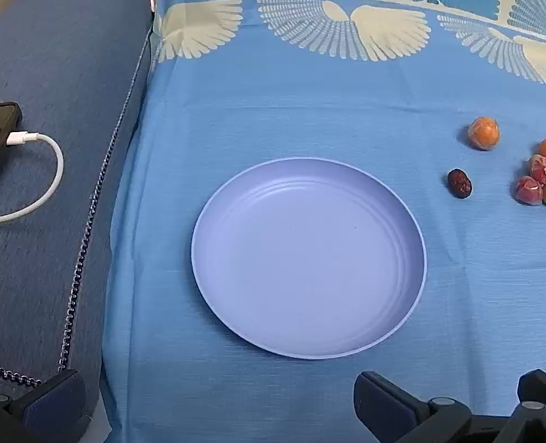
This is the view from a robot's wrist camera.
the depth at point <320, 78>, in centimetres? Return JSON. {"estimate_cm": 52.0}
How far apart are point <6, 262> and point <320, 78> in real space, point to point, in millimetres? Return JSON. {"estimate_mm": 432}
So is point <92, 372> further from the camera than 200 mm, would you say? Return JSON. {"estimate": true}
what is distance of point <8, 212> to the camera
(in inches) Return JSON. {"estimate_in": 9.2}
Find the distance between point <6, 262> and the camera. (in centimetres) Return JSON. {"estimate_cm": 22.7}
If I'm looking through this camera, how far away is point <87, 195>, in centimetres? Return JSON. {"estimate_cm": 33.7}
